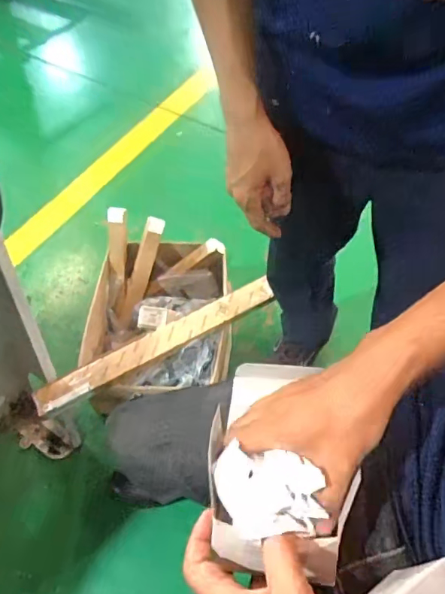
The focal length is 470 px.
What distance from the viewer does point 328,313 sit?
3.407 feet

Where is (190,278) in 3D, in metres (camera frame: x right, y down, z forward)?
(-0.085, -0.049, 1.249)

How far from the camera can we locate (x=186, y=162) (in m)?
1.78

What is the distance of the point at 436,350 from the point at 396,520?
151 mm

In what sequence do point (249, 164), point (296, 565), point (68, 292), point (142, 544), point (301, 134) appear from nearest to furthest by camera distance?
point (296, 565) → point (249, 164) → point (301, 134) → point (142, 544) → point (68, 292)

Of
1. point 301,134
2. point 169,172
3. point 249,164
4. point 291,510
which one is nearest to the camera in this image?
point 291,510

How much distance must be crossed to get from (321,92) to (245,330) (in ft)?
2.87

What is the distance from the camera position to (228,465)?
1.230 feet

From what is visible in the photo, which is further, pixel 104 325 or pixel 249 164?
pixel 104 325

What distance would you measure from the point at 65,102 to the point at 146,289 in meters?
1.46

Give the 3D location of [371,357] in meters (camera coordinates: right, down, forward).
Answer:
(0.114, 0.046, 0.359)

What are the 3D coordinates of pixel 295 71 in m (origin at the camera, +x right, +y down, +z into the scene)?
(0.077, -0.237, 0.490)

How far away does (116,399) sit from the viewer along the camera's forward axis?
42.80 inches

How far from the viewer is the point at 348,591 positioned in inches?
14.89

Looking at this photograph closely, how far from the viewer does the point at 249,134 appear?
0.49 metres

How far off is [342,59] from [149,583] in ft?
3.32

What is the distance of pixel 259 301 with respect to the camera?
1.10 metres

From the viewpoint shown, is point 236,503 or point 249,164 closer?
point 236,503

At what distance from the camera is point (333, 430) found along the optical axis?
348mm

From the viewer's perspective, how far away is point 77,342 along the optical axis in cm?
132.6

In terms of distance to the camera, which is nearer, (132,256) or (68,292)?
(132,256)

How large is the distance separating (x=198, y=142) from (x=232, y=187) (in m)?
1.30
